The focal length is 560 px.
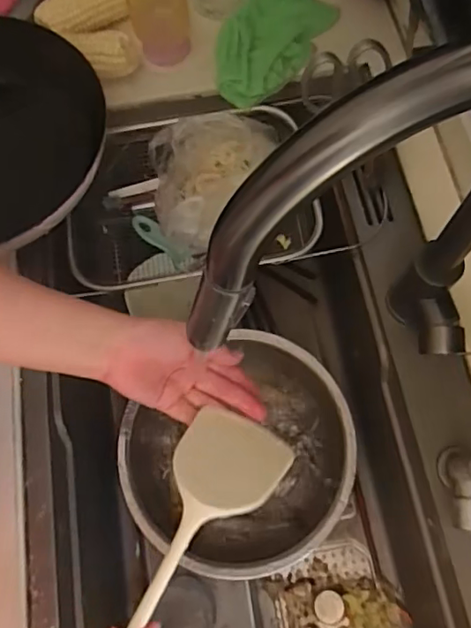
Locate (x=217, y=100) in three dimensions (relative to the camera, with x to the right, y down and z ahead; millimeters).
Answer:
(-22, -272, 689)

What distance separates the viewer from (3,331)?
43.8 cm

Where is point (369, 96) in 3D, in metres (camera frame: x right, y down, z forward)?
(0.052, -0.085, 0.211)

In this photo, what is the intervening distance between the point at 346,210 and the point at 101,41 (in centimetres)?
35.0

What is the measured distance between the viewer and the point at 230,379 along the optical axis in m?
0.534

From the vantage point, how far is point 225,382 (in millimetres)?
533

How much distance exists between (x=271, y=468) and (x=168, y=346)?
0.443ft

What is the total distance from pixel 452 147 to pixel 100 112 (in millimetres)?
406

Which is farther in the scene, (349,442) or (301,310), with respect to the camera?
(301,310)

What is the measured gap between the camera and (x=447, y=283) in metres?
0.485

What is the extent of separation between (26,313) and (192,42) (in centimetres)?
43.7

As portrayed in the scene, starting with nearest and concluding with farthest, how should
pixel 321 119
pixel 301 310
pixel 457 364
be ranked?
pixel 321 119
pixel 457 364
pixel 301 310

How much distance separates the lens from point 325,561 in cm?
71.5

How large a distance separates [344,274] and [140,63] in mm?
412

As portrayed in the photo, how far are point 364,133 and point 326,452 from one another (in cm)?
55.9

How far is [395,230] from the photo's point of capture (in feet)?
2.027

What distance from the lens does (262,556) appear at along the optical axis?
65.4cm

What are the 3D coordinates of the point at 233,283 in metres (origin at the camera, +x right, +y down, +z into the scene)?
(-0.001, -0.017, 0.291)

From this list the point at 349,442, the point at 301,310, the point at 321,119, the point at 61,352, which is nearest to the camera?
the point at 321,119

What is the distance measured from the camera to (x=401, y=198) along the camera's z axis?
62.0 cm

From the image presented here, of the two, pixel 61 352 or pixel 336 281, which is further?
pixel 336 281

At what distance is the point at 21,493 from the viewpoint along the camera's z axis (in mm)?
549

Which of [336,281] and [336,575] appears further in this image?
[336,281]
